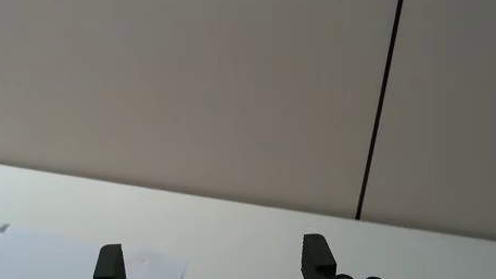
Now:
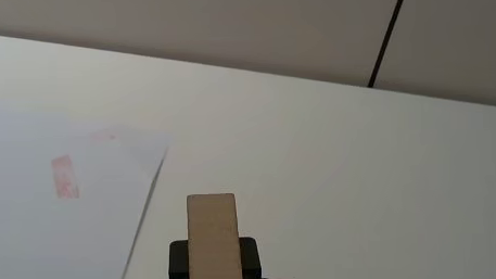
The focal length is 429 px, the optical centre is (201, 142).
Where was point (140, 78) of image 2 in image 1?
[167, 210]
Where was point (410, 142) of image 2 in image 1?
[387, 269]
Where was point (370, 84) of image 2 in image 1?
[357, 216]
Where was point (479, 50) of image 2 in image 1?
[441, 191]
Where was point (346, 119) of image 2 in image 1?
[334, 248]
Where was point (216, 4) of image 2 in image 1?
[228, 154]
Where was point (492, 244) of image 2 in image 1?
out of view
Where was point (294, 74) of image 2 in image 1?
[293, 208]
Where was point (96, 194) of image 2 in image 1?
out of view
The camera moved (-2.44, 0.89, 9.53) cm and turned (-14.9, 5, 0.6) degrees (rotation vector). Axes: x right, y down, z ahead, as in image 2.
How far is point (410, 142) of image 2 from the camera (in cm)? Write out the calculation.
Match in image 1: (387, 269)
Lens distortion: small
Without the rotation = (387, 269) rotated by (14.9, -5, -0.6) degrees = (338, 150)
Parallax in x = 338 - 410 = -72 px
Pixels from centre = 338 - 201 = 137 px
Depth = (focal length · move right - pixels from centre · move ahead) / parallax = (429 · (-2.44) - 137 · 9.53) / (-72) = (-1046.76 - 1305.61) / (-72) = -2352.37 / (-72) = 32.7 cm
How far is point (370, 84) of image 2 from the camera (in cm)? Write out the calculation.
Match in image 1: (357, 216)
Lens distortion: small
Without the rotation = (357, 216) rotated by (14.9, -5, -0.6) degrees = (314, 102)
Parallax in x = 314 - 370 = -56 px
Pixels from centre = 314 - 201 = 113 px
Depth = (focal length · move right - pixels from centre · move ahead) / parallax = (429 · (-2.44) - 113 · 9.53) / (-56) = (-1046.76 - 1076.89) / (-56) = -2123.65 / (-56) = 37.9 cm
